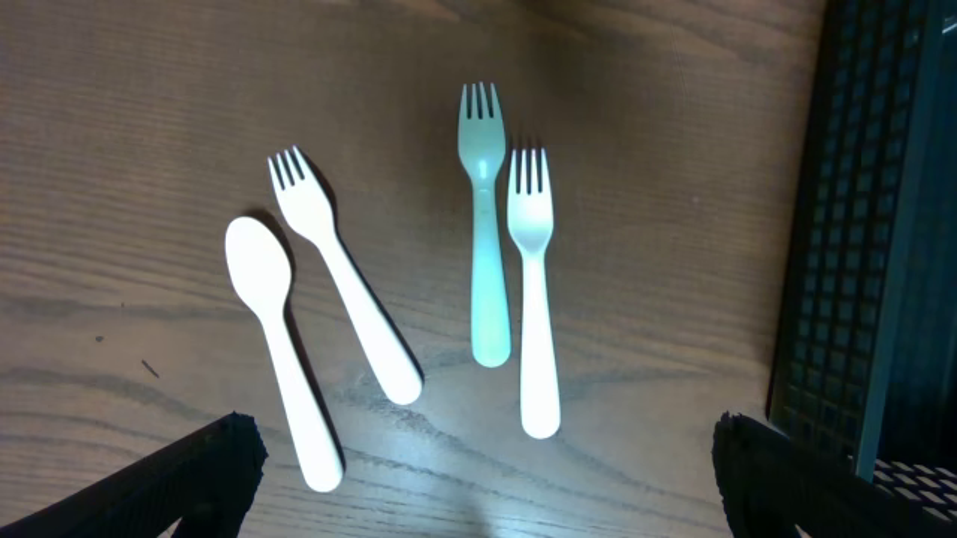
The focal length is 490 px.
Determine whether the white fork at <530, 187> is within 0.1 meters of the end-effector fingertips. no
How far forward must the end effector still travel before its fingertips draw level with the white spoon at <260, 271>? 17.2 centimeters
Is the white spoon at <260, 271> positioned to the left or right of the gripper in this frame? left
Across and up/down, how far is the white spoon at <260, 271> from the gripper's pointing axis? left by 12.4 centimeters; down by 4.8 centimeters
